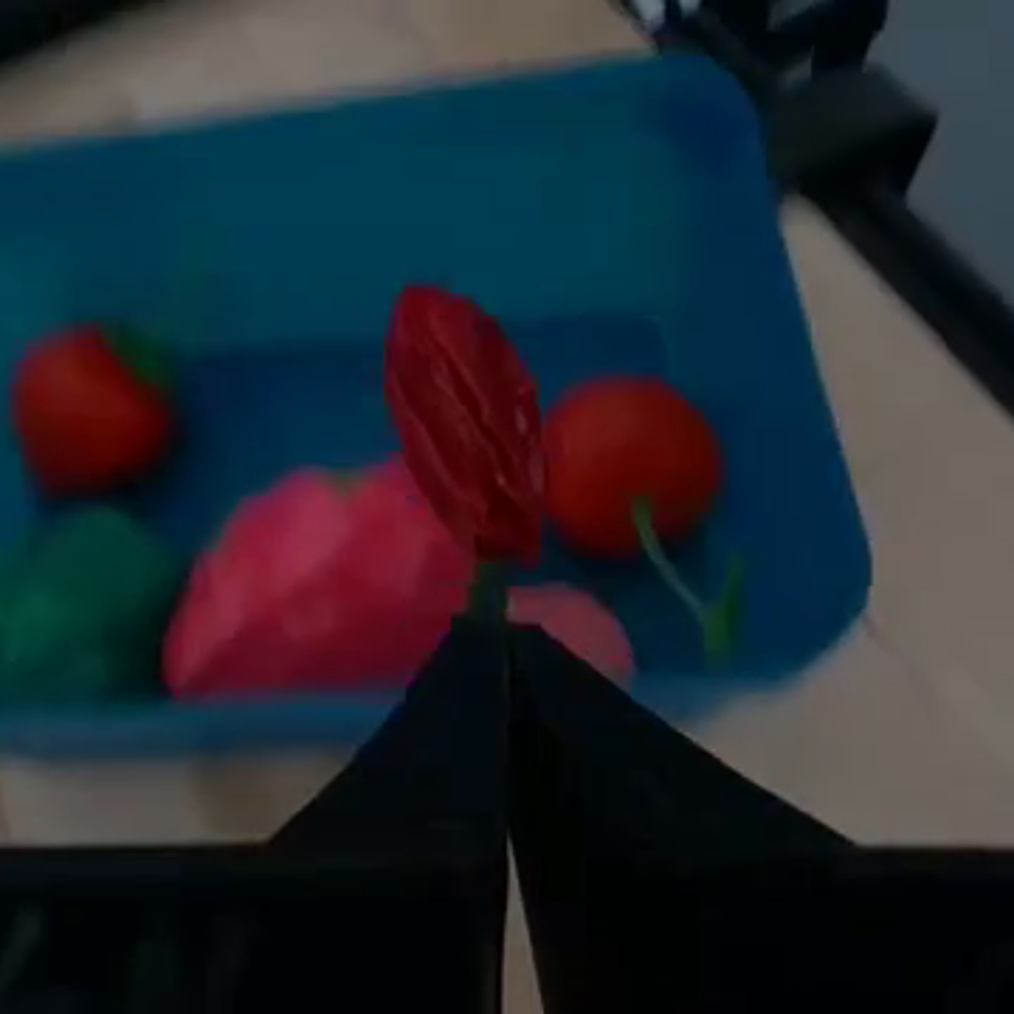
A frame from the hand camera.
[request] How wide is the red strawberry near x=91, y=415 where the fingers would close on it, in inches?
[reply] Around 1.4 inches, I'd say.
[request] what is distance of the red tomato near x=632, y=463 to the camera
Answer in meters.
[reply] 0.193 meters.
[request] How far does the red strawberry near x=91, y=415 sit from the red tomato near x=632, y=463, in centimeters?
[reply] 12.3 centimeters
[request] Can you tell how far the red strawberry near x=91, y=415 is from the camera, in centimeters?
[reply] Estimated at 21.1 centimeters.
